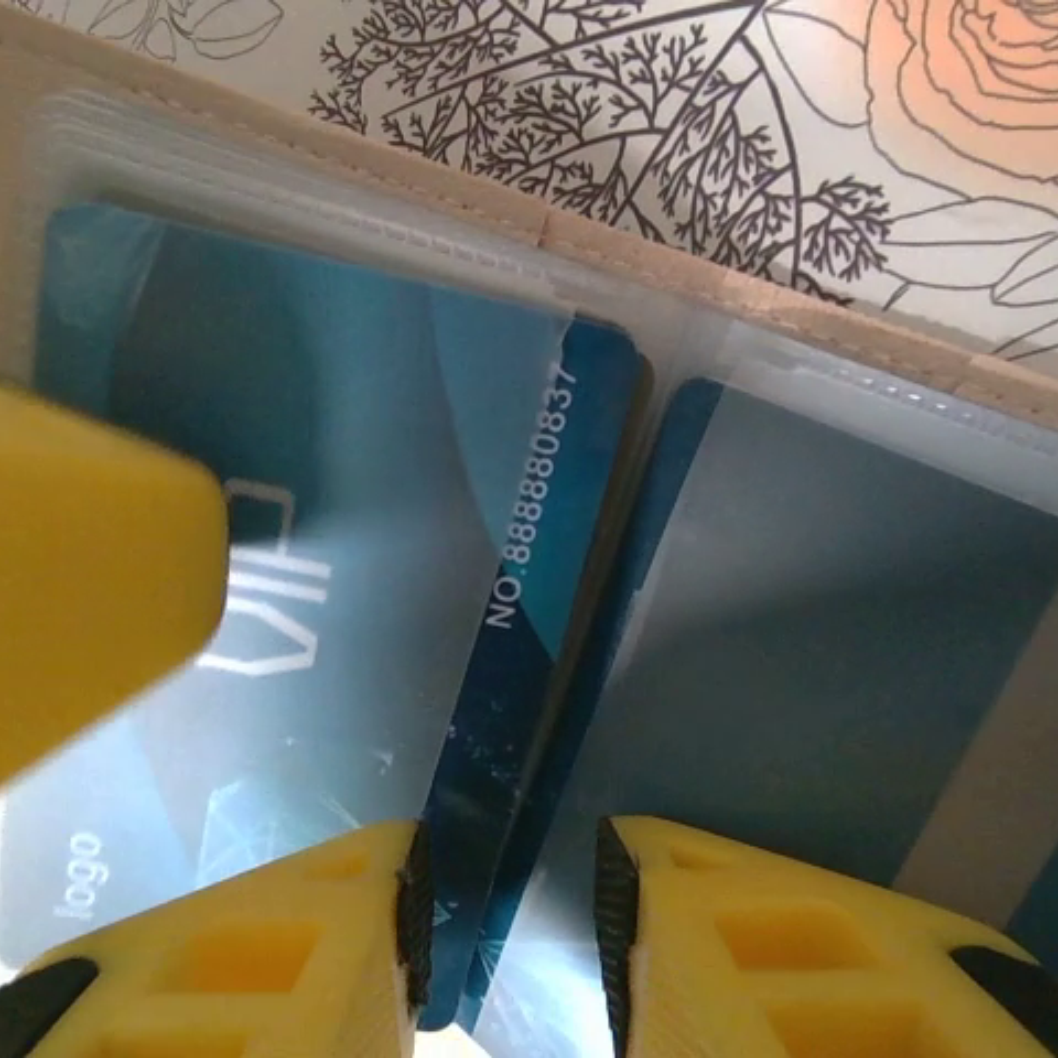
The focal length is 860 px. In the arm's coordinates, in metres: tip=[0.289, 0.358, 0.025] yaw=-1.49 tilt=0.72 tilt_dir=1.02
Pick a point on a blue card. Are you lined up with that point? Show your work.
Blue card: at (351, 574)
Where the gripper would land if lowered straight down: (527, 851)
Gap right in the picture ≈ -0.012 m
Gap up in the picture ≈ 0.031 m
Picture right, in the arm's axes = (cos(yaw), sin(yaw)) = (cos(-1.49), sin(-1.49)) = (0.081, -0.997)
Picture up, in the arm's axes = (-sin(yaw), cos(yaw)) = (0.997, 0.081)
Move = gap right * picture right + gap up * picture up = -0.012 * (0.081, -0.997) + 0.031 * (0.997, 0.081) = (0.030, 0.014) m
Target = tip + move = (0.289, 0.358) + (0.030, 0.014) = (0.319, 0.372) m
Length of the move = sqrt(0.030^2 + 0.014^2) = 0.033 m
Lined up (within 0.02 m)? 0.033 >= 0.02, so no
